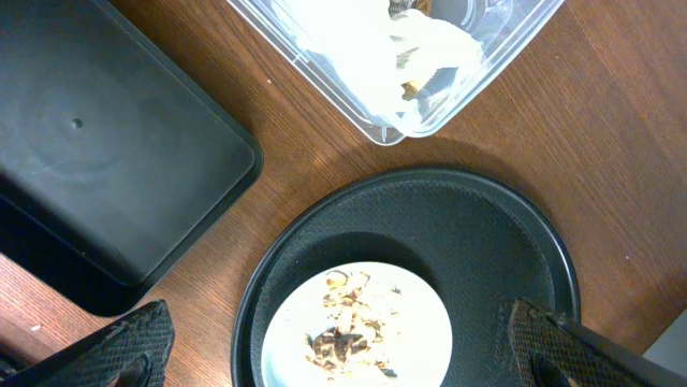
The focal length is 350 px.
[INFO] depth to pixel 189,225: 306 mm
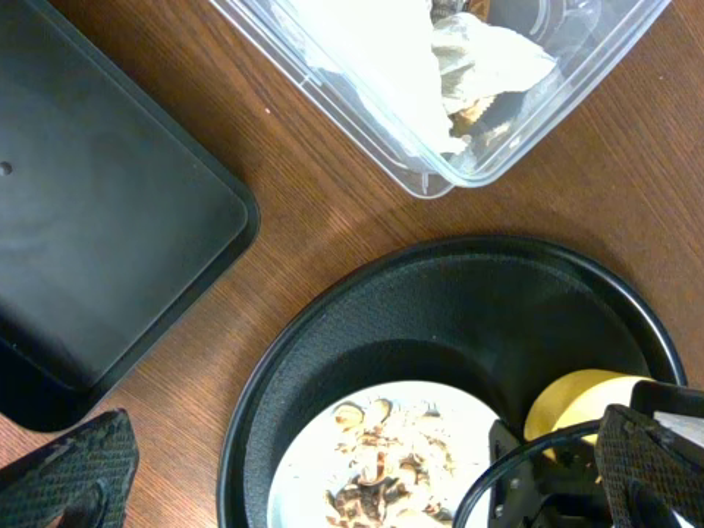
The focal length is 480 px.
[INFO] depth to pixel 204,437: 331 mm
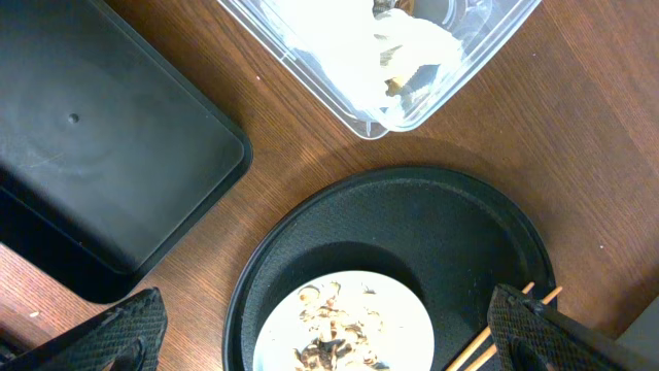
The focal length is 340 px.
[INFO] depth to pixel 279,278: 331 mm
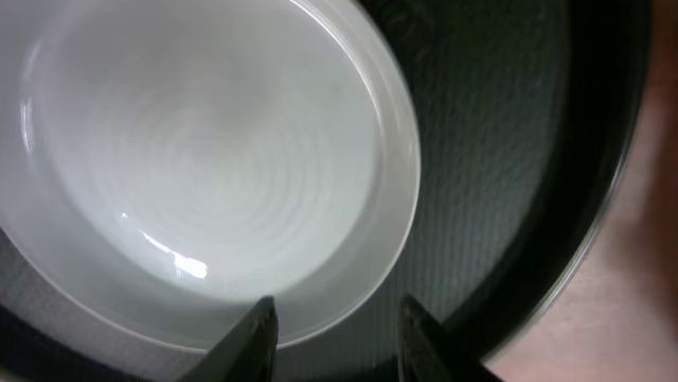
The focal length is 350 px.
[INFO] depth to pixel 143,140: 159 mm
